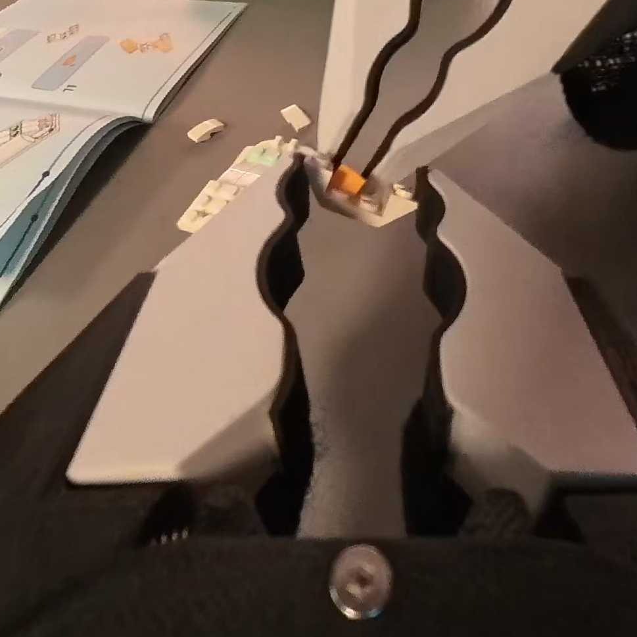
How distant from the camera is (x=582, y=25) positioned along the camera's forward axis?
0.112 m

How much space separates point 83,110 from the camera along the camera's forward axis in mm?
274

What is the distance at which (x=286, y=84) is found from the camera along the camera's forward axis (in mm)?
276

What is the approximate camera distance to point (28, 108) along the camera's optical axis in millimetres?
261

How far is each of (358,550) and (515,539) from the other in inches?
0.63

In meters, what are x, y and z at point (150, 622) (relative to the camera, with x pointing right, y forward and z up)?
(-0.014, 0.055, -0.026)

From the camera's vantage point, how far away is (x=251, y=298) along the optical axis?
0.298 ft

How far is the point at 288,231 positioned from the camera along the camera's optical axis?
0.342 feet

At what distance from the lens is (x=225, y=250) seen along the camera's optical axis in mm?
101

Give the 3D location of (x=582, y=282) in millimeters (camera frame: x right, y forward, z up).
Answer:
(47, 89, 7)

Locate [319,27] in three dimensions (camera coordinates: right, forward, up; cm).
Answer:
(0.1, 30.2, 18.2)

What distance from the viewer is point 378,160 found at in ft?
0.459

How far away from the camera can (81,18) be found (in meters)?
0.335
